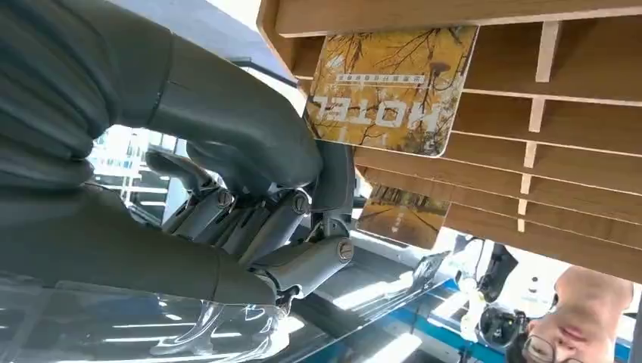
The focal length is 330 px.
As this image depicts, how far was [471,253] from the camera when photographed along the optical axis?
187.6cm

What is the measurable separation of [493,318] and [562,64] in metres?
2.225

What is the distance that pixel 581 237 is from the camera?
177 mm

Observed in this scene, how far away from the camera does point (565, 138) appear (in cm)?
11.5

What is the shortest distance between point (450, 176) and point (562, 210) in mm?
56

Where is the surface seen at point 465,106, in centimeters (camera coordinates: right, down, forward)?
(6.2, -3.3, 13.9)

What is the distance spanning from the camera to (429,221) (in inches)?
7.88

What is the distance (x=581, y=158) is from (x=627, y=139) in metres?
0.023

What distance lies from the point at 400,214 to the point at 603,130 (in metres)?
0.117

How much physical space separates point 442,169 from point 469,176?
15mm

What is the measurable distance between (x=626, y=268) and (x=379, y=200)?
0.440 feet

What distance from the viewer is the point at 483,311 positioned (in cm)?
192.8

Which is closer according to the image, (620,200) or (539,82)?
(539,82)

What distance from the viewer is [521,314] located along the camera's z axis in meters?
1.813

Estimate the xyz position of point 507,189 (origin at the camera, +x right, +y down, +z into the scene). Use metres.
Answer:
(0.092, 0.003, 0.160)

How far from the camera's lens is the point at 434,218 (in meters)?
0.200

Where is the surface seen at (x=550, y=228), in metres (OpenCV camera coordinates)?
(0.131, 0.026, 0.186)

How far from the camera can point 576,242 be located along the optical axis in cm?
17.9

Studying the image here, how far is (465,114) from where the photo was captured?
13.8 centimetres
